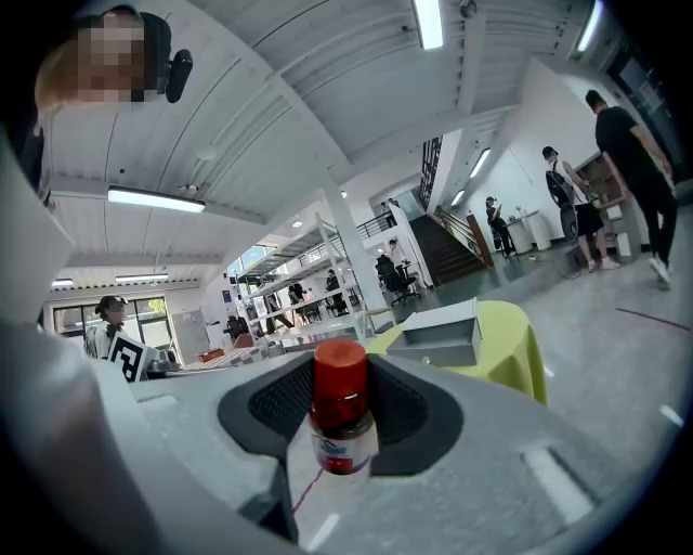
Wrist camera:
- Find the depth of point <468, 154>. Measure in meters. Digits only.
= 2.59
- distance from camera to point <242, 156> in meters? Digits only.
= 1.50
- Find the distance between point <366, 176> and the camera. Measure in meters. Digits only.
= 7.02
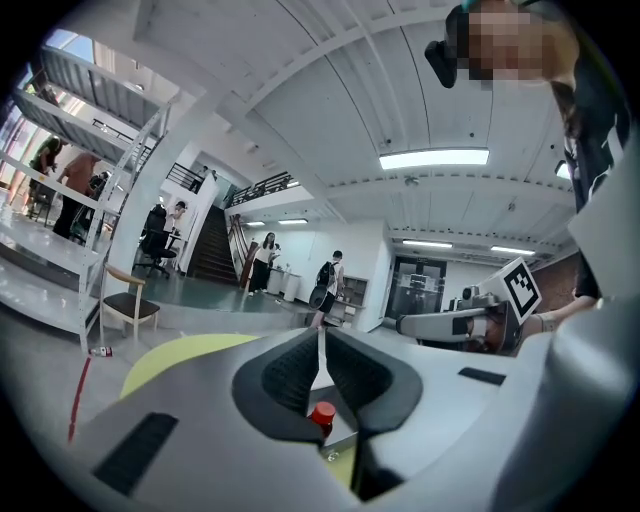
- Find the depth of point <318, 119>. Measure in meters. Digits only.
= 1.49
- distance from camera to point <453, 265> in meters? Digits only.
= 4.10
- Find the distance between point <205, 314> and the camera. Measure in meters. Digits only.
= 1.48
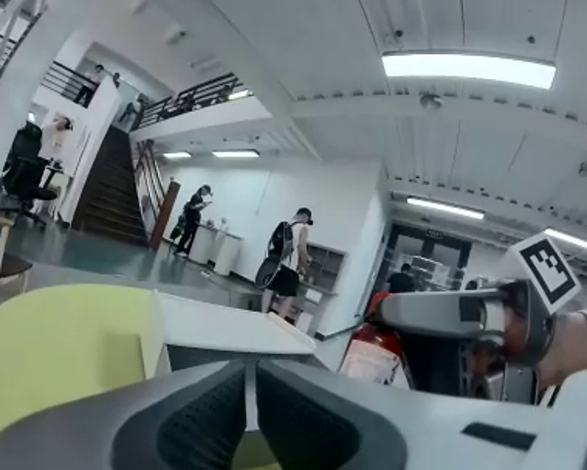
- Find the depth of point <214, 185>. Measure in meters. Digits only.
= 4.65
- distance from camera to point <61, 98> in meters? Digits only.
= 3.43
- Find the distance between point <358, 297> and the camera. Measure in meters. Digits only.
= 4.33
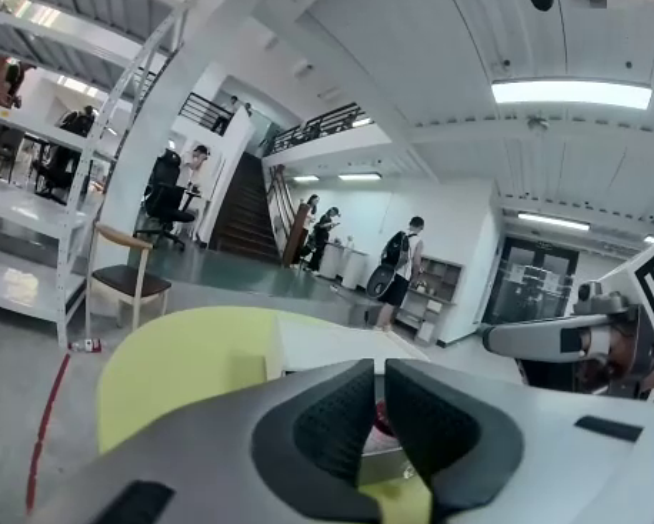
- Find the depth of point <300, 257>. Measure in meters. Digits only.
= 4.55
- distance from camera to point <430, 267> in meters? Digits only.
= 3.17
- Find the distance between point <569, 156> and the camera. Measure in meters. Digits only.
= 1.34
